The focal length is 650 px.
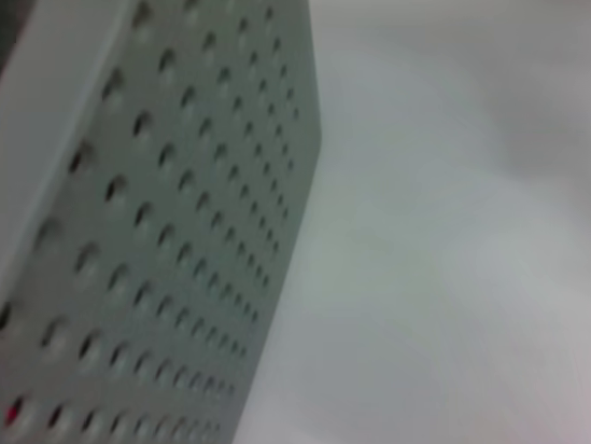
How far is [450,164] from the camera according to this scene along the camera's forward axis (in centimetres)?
22.1

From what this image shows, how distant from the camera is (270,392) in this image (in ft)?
0.673

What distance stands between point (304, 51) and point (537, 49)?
4.10 inches

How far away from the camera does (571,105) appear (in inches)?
8.74

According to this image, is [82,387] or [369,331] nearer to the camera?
[82,387]

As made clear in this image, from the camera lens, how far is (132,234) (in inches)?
3.92

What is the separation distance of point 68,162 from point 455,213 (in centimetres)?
16.6

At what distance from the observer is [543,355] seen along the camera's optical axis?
198 millimetres

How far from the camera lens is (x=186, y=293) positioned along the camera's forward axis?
127 millimetres

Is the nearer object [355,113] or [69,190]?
[69,190]

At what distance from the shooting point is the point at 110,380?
10.6cm

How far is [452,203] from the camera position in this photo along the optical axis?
0.711ft

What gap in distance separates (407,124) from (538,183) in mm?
47

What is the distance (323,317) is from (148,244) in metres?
0.113

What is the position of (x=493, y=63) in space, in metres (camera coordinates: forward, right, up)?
(0.231, 0.068, 0.055)

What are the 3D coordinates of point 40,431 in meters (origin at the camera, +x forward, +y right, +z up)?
(0.089, -0.035, -0.029)

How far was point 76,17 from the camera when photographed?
69mm

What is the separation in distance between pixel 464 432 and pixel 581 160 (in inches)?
3.73

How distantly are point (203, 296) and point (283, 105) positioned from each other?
5.3cm

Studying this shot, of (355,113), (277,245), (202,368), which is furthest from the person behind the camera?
(355,113)

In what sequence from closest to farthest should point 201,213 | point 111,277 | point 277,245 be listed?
point 111,277 < point 201,213 < point 277,245

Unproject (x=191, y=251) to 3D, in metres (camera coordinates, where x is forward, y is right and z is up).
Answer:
(0.124, -0.020, -0.006)
